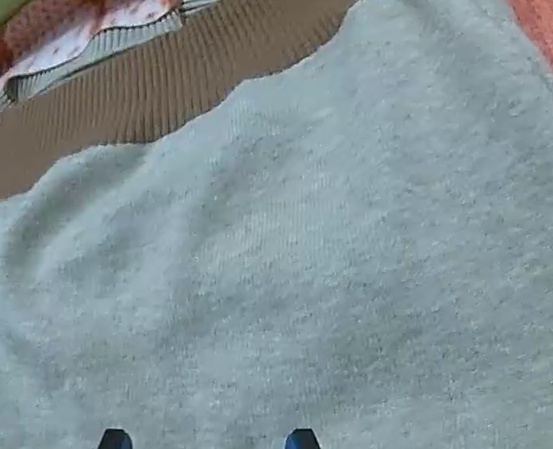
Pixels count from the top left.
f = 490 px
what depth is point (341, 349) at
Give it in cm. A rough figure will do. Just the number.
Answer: 16
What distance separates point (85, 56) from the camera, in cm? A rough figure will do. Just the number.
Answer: 31
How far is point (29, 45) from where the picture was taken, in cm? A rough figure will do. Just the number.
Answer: 36
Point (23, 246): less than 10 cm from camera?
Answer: No
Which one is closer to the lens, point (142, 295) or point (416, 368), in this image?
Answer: point (416, 368)
